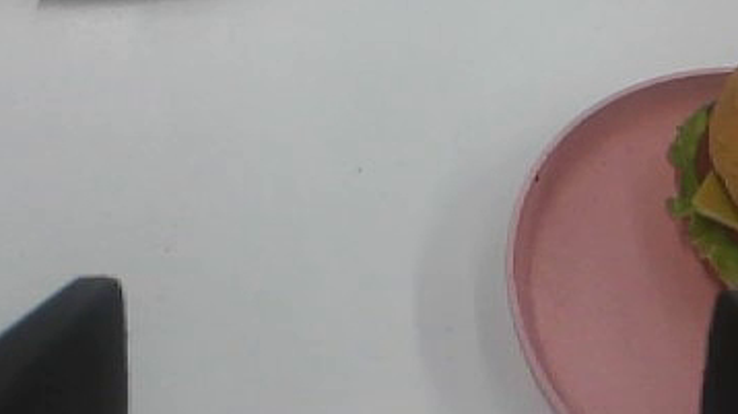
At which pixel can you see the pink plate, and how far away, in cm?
(611, 332), 39 cm
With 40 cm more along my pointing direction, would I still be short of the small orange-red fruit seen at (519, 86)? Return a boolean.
not in frame
